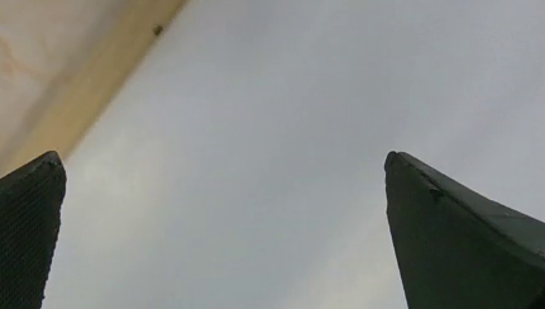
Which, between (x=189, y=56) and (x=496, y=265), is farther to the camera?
(x=189, y=56)

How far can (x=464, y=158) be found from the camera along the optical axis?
0.26 meters

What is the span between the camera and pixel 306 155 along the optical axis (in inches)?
9.84

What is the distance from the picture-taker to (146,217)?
254 mm

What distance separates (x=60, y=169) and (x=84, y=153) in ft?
0.36

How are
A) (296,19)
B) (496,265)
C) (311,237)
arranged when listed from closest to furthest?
(496,265) → (296,19) → (311,237)

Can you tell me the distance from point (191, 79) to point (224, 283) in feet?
0.32

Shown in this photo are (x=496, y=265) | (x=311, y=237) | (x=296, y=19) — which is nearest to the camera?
(x=496, y=265)

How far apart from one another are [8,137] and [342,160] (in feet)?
0.50

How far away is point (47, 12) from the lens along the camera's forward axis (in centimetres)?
22.6

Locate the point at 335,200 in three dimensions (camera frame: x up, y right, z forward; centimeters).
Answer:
(-2.1, 2.8, 25.7)

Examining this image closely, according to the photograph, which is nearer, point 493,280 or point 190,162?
point 493,280

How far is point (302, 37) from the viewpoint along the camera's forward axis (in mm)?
235

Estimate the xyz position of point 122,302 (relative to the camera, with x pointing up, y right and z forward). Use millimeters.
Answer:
(-70, -73, 264)

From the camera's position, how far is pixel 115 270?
26.0cm

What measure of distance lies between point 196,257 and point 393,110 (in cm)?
11.3

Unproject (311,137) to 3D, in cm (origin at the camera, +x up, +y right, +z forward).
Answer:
(0.8, 1.7, 24.8)

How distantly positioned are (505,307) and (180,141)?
17.4cm

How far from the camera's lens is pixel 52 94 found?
0.772 ft

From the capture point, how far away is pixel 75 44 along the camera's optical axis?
230 millimetres

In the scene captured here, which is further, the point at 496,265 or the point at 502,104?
the point at 502,104

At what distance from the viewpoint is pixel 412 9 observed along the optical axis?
235 mm

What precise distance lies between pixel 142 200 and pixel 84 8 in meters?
0.09
